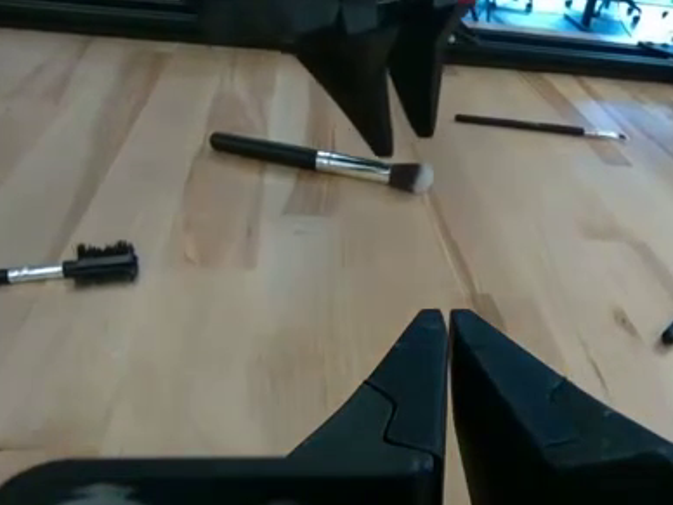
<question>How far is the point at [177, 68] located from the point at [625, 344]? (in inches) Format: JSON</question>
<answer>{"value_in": 15.6}</answer>
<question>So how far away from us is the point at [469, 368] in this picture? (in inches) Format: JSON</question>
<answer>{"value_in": 3.3}</answer>
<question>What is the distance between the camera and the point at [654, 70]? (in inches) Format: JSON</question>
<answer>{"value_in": 21.9}</answer>
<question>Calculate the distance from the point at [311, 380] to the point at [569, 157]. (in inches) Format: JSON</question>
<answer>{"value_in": 11.0}</answer>
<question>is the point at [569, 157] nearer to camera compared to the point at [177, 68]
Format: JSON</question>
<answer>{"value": true}</answer>
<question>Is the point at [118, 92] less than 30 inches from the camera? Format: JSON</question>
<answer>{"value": true}</answer>
